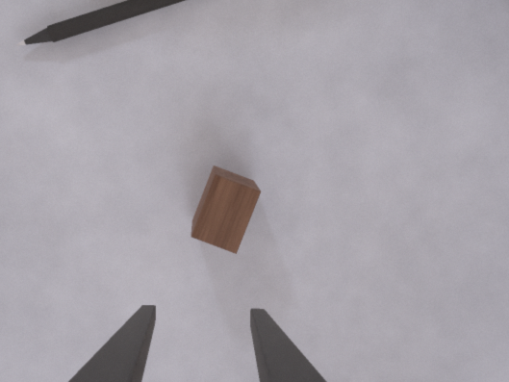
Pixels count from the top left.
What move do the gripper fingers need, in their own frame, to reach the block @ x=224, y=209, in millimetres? Right: 9mm, up: 11mm, forward: 100mm
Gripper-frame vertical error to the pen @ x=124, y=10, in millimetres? Up: 107mm
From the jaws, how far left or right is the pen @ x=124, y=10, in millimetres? Left: 41mm
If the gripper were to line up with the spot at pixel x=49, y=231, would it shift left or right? Left
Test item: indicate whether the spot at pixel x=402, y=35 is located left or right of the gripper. Right
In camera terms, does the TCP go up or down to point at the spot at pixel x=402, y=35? Up
